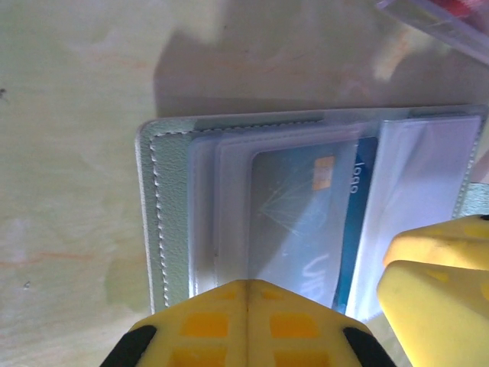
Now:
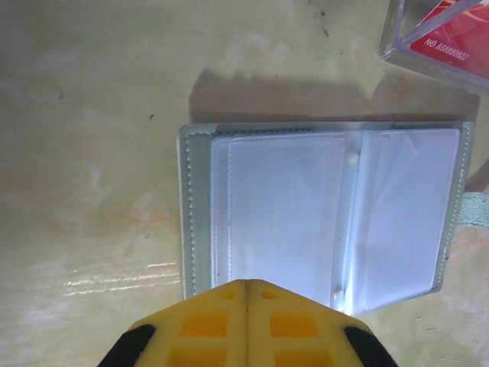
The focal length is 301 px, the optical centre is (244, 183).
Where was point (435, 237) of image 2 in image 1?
hidden
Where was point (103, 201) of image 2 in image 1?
out of view
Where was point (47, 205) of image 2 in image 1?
out of view
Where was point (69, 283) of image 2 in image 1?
out of view
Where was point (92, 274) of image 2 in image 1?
out of view
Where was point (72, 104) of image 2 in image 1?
out of view
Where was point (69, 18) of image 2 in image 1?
out of view
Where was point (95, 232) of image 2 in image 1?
out of view
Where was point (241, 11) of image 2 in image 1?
out of view
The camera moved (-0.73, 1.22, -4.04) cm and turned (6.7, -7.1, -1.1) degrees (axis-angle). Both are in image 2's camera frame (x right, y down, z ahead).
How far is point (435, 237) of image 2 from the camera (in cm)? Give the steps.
Same point in image 1: hidden, so can't triangulate
Depth by eye: about 16.7 cm
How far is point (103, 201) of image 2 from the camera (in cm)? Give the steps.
Same point in image 1: out of view, so can't triangulate
Depth by eye: about 10.8 cm
